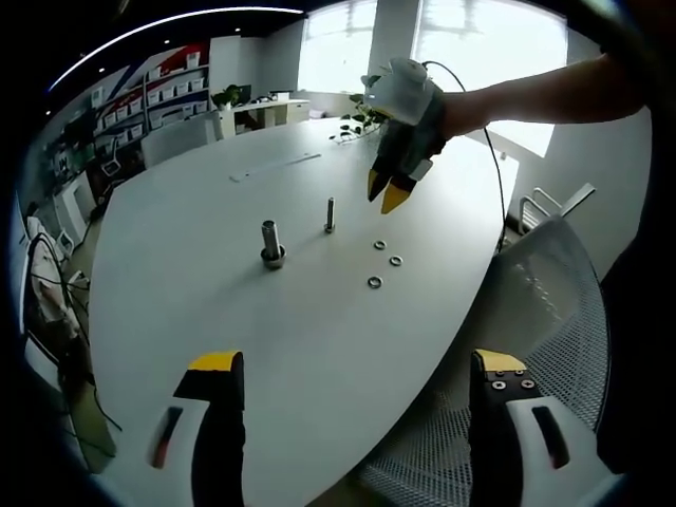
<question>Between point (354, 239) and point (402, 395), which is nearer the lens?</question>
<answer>Point (402, 395)</answer>
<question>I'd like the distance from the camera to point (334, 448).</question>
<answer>0.148 meters</answer>
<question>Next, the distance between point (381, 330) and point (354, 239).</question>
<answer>0.165 meters</answer>
